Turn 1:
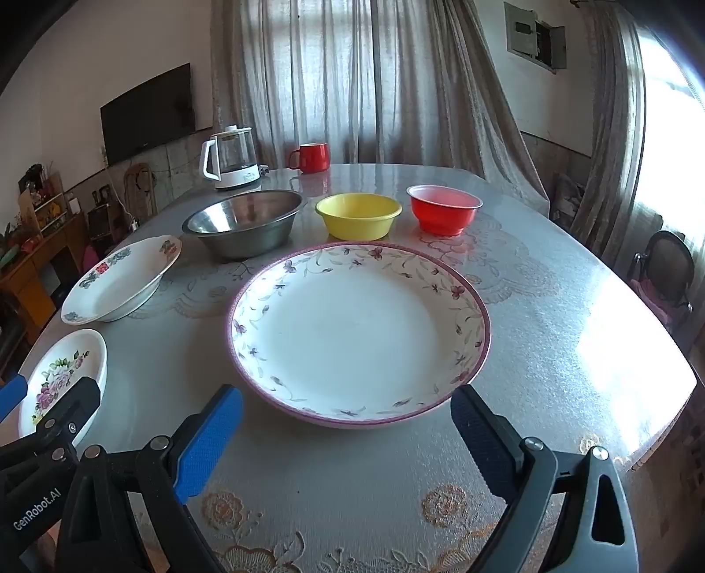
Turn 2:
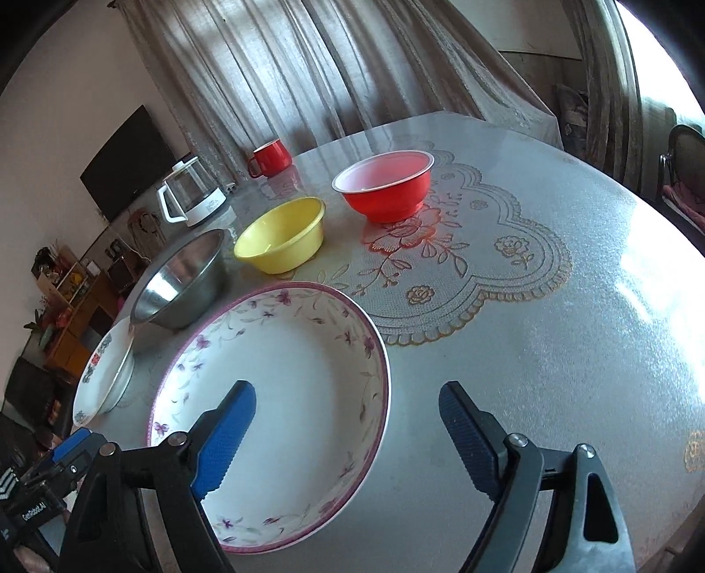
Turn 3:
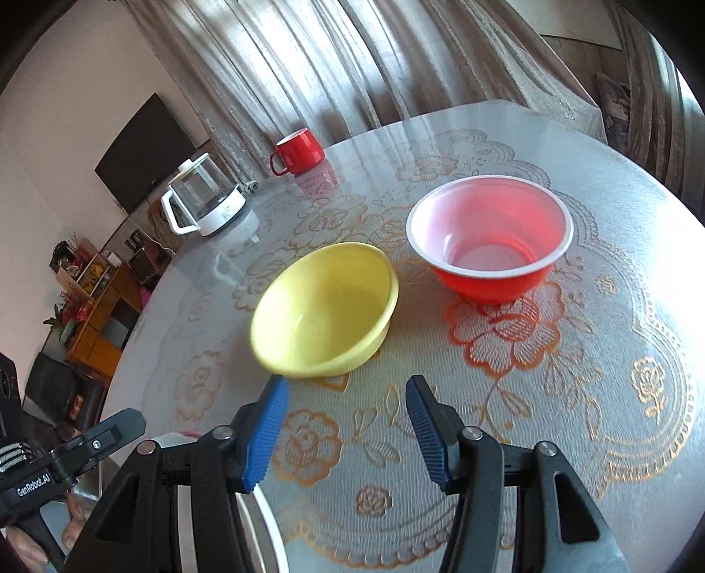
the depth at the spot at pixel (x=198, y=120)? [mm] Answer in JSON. {"answer_mm": 1310}
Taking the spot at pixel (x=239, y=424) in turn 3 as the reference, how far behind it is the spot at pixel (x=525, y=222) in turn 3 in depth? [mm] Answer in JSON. {"answer_mm": 83}
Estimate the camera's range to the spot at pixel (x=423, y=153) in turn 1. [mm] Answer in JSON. {"answer_mm": 1556}
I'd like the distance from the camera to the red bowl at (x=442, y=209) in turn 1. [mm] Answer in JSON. {"answer_mm": 340}
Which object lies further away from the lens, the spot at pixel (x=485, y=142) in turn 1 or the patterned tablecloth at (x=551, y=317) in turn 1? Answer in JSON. {"answer": "spot at pixel (x=485, y=142) in turn 1"}
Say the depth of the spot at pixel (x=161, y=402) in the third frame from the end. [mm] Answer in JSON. {"answer_mm": 165}
